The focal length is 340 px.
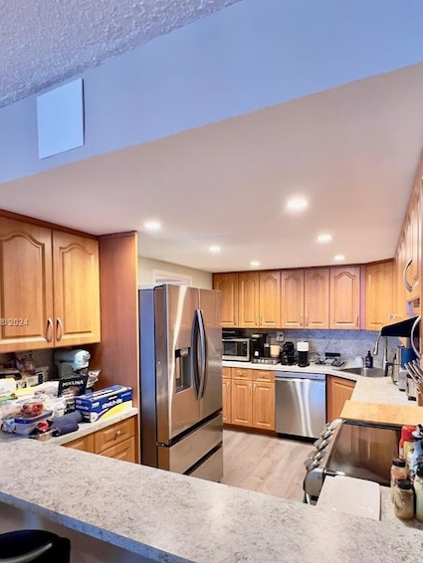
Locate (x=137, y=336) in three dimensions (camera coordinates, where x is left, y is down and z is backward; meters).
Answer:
(0.55, 0.43, -2.53)

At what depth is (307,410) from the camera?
13.1ft

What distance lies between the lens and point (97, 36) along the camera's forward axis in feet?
3.94

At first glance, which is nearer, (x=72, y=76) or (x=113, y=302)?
(x=72, y=76)

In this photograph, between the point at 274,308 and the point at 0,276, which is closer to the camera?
the point at 0,276

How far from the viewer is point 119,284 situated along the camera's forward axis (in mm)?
2597

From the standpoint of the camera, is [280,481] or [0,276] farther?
[280,481]

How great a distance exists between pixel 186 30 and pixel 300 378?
12.2 ft

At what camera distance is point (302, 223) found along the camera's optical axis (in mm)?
2348

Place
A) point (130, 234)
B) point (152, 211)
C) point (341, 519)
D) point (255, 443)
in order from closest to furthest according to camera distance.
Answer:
point (341, 519)
point (152, 211)
point (130, 234)
point (255, 443)

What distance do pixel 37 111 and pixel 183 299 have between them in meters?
1.61

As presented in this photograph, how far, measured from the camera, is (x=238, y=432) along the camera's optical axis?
449cm

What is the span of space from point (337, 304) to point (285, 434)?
1.80 m

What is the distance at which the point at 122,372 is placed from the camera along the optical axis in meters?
2.54

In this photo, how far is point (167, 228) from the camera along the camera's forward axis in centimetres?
248

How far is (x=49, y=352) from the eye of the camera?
8.46ft

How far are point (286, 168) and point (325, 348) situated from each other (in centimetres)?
379

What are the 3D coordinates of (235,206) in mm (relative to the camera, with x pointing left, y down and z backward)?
(-137, -405, -1995)

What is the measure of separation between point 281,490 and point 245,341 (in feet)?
7.31

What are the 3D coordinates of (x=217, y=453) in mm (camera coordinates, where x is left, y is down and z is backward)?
(-59, 1679, -3127)

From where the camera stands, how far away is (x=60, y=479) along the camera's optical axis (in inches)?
45.9

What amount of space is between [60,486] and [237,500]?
2.02 feet

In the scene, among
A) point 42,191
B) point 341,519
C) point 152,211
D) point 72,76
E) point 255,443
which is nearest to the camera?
point 341,519
